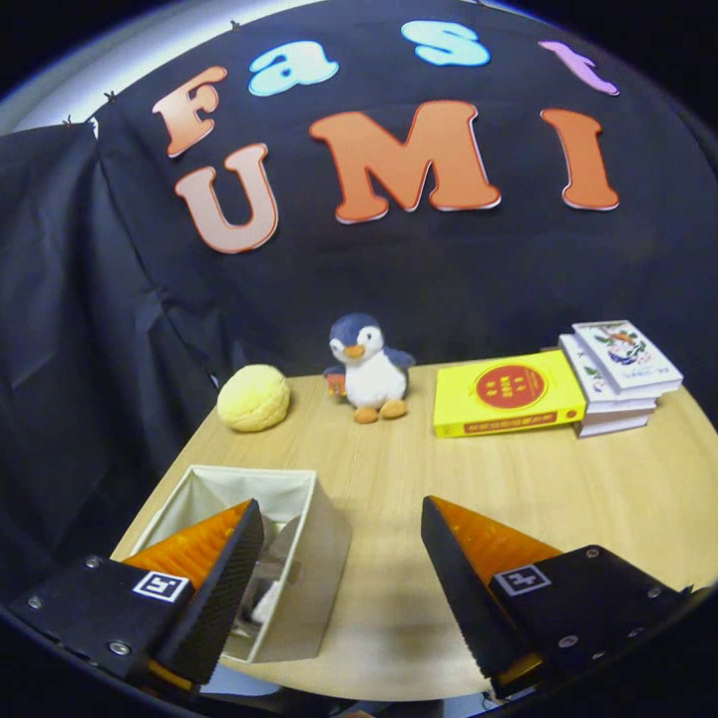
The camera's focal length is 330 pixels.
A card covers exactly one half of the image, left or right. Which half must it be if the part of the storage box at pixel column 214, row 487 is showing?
right

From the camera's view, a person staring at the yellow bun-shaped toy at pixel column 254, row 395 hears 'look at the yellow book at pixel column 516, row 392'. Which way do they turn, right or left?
right

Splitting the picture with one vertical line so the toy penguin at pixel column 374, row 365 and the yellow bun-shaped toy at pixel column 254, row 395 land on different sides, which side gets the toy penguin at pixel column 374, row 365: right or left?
right

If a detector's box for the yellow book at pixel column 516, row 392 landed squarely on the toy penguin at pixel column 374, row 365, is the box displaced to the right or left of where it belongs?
left

